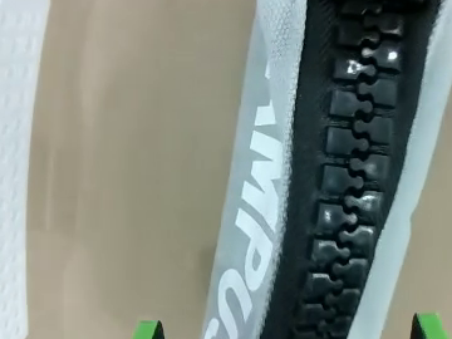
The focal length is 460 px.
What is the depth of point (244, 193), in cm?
17.7
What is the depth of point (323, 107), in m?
0.10
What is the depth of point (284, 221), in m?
0.10
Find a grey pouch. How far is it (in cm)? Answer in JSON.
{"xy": [349, 75], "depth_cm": 9.3}
